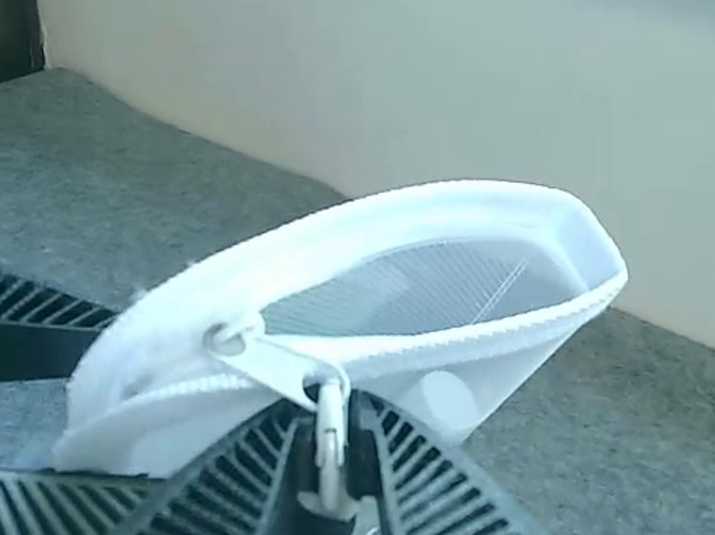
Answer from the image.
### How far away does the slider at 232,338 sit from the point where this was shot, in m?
About 0.140 meters.

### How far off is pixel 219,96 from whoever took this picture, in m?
Its depth is about 0.659 meters.

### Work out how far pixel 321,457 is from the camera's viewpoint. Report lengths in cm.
It's about 11.6 centimeters away.

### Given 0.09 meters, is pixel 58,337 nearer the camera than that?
Nope

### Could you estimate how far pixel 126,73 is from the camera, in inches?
Maybe 28.2 inches.

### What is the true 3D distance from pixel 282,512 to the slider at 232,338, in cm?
Straight line: 4.7 centimeters.

